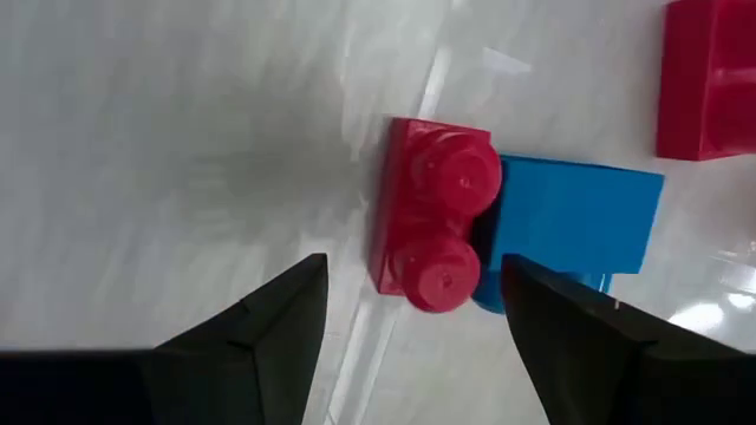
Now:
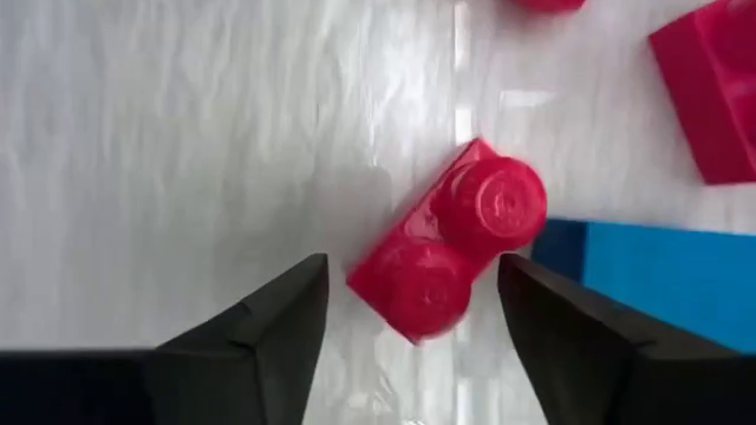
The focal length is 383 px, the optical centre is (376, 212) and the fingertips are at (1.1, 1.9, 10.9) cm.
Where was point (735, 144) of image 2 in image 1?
[695, 129]
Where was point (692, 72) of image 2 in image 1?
[690, 53]
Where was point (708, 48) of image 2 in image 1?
[712, 36]
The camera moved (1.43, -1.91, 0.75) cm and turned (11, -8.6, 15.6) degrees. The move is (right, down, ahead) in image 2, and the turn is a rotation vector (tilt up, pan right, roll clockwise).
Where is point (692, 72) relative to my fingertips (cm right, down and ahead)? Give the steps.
Match in image 1: (690, 53)
Lens distortion: small
With the camera's turn undone = (690, 53) rotated by (-11, 8.6, -15.6) degrees = (715, 30)
Parallax in y = 30 - 72 = -42 px
Pixels from centre = 30 - 212 = -182 px
Depth = (focal length × move down - pixels from centre × move ahead) / parallax = (383 × (-1.91) - (-182) × 0.75) / (-42) = (-731.53 - (-136.5)) / (-42) = -595.03 / (-42) = 14.2 cm
Right of the camera ≈ 11.9 cm
Down from the camera ≈ -5.3 cm
Offset = (right, down, depth) - fingertips = (11.9, -5.3, 14.2) - (1.1, 1.9, 10.9) = (10.8, -7.2, 3.3) cm
Is that point where the fingertips would close? no
